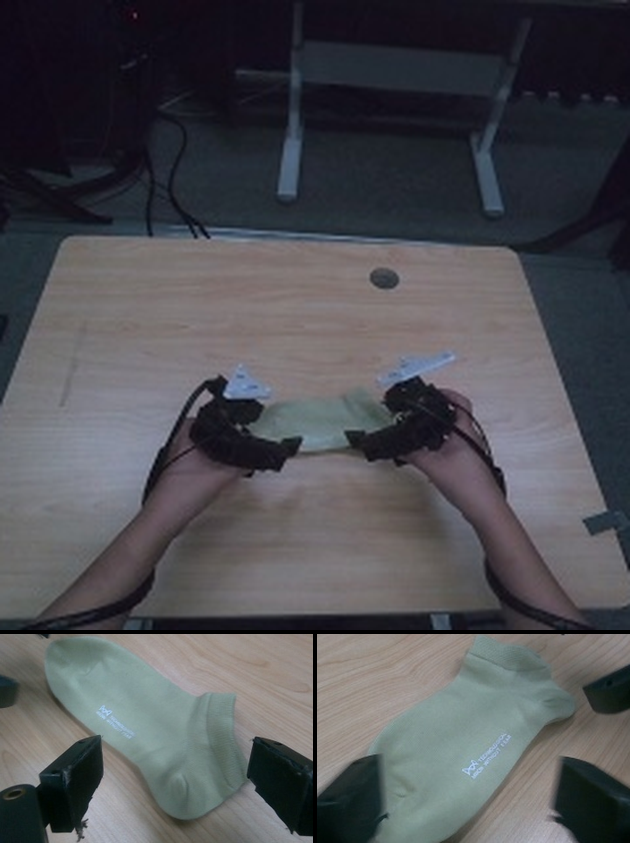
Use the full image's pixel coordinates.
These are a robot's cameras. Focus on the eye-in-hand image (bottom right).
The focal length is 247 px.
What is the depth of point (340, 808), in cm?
6.4
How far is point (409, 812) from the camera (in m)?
0.15
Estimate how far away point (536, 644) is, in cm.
24.5
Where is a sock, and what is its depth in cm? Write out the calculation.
Position in the image: (461, 758)
Edge pixels: (412, 706), (495, 789)
Size in the image = √((495 − 412)² + (789 − 706)²) = 117 px
Real size ≈ 8.0 cm
Distance = focal length × real size ÷ size in the image = 247 × 8.0 ÷ 117 = 16.9 cm
